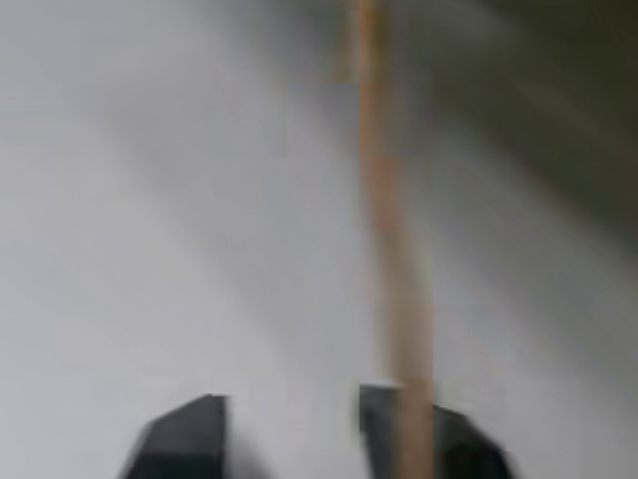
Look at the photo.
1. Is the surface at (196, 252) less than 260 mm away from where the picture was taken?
Yes
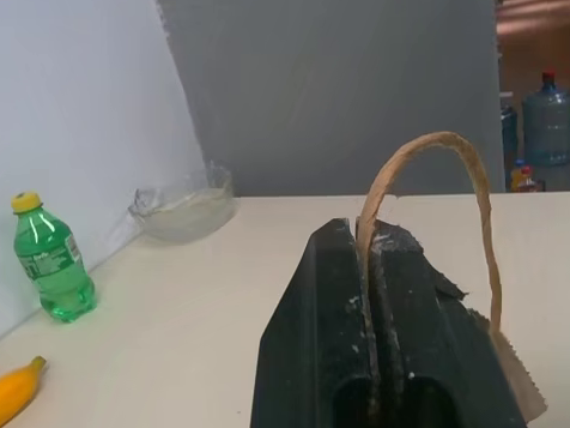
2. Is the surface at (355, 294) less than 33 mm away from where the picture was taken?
No
